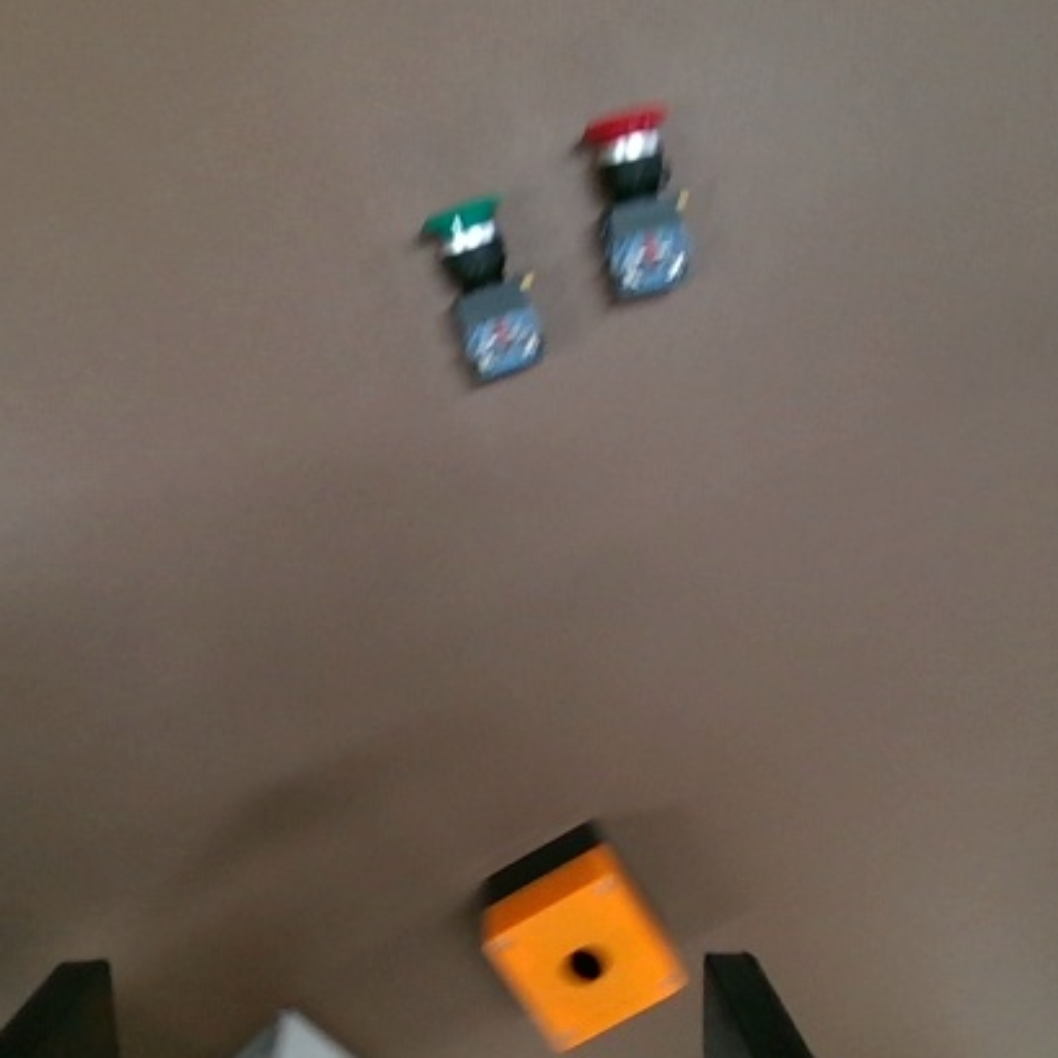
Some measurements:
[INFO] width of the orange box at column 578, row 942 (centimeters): 8.0
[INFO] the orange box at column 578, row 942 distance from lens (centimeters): 50.5
